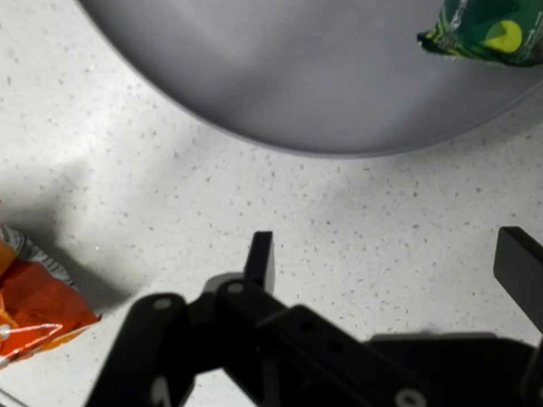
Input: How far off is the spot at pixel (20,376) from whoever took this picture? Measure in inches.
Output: Approximately 13.2 inches
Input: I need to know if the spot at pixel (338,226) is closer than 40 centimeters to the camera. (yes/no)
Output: Yes
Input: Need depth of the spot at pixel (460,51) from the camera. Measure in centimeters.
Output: Approximately 16.8 centimeters
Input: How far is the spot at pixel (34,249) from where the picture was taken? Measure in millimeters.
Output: Approximately 265 millimeters
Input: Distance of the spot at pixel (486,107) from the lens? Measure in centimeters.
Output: Approximately 18.4 centimeters
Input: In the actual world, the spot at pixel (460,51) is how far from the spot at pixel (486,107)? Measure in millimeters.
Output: Approximately 32 millimeters
